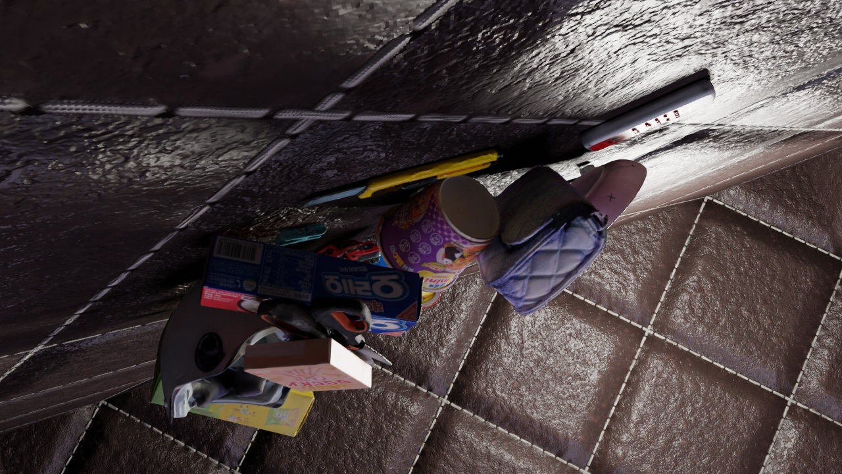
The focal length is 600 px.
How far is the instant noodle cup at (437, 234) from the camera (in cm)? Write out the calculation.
Edges: (392, 268), (479, 181)
Physical size ≈ 13.1 cm
Size in the image = √((479 − 392)² + (268 − 181)²) = 123 px
Depth = focal length × physical size / size in the image = 600 × 13.1 / 123 = 63.9 cm
